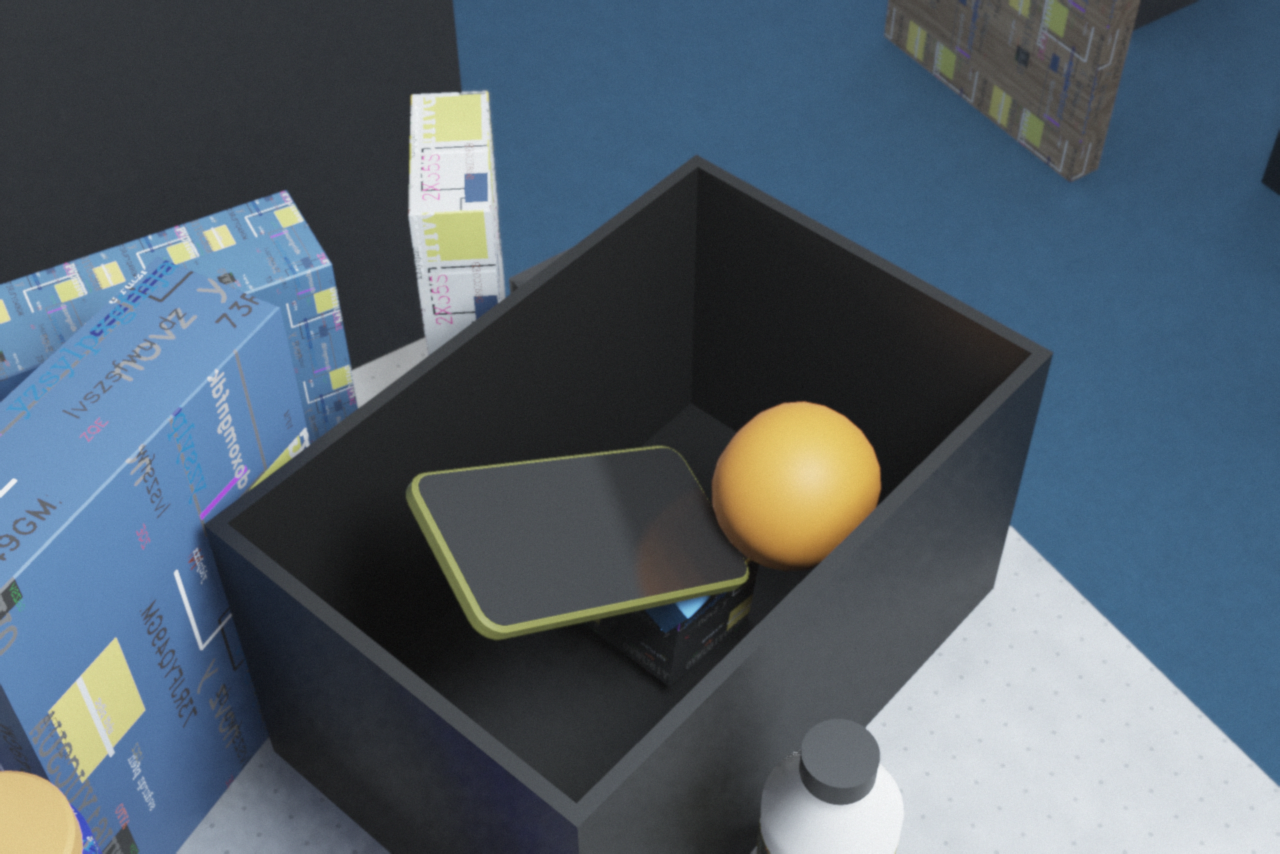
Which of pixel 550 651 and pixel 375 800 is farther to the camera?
pixel 550 651

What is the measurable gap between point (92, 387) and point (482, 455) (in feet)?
0.667

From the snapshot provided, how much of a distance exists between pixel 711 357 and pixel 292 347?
0.224 meters

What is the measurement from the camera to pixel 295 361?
81.5cm

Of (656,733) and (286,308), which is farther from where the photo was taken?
(286,308)

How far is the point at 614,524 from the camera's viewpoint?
0.732m

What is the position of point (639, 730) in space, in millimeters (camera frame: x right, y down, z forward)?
(0, 142, 811)

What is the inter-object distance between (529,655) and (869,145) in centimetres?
184.2

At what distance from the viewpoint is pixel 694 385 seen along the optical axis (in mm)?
935

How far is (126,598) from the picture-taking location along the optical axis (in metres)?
0.662

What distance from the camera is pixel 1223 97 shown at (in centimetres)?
263.3

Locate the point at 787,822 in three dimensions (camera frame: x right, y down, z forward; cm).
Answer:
(5.7, 15.3, 67.0)

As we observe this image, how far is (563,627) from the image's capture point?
0.850 meters

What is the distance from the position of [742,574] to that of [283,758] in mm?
233

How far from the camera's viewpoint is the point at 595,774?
2.609 ft

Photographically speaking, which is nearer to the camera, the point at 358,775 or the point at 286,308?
the point at 358,775

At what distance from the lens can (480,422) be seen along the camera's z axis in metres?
0.789

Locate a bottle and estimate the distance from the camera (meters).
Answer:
(831,797), 0.652 meters
